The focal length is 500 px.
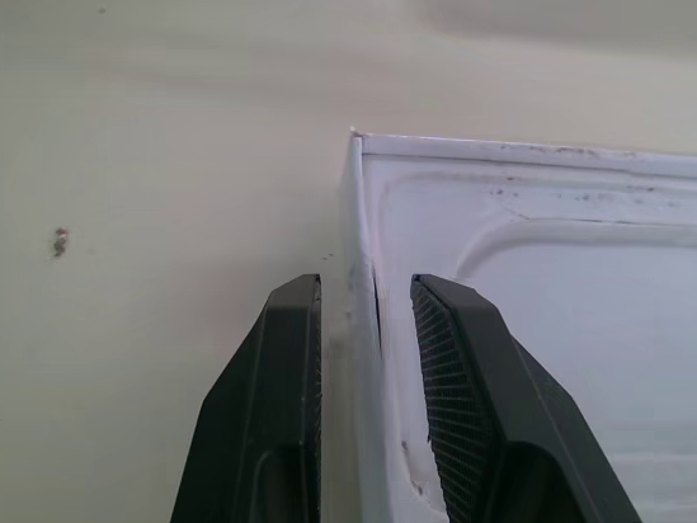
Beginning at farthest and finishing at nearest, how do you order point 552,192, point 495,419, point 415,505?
point 552,192 > point 415,505 > point 495,419

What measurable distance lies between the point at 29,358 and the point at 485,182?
0.376ft

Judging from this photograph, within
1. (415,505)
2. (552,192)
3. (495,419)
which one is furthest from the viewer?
(552,192)

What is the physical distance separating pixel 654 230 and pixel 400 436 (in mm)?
92

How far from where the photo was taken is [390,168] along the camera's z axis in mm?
122

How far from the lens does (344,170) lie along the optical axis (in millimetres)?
126

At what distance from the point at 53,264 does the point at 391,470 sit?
0.092m

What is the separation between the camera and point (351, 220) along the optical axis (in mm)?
117

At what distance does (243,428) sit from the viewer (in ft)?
0.206

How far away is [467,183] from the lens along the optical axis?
0.126 m

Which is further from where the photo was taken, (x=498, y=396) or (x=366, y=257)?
(x=366, y=257)

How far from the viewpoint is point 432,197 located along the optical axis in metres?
0.122

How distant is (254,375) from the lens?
0.068 meters

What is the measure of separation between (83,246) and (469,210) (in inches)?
3.79

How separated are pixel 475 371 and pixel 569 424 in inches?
0.50

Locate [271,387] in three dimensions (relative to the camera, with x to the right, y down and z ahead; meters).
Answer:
(-0.010, 0.017, 0.066)

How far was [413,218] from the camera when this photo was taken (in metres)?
0.119

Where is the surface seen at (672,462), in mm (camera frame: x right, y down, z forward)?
(68, 43, 109)

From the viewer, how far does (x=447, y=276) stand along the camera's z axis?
11.8cm

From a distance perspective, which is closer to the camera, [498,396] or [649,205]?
[498,396]

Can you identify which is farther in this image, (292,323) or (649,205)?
(649,205)

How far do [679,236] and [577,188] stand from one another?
0.107ft

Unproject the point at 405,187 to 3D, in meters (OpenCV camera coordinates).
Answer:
(0.014, -0.018, 0.121)
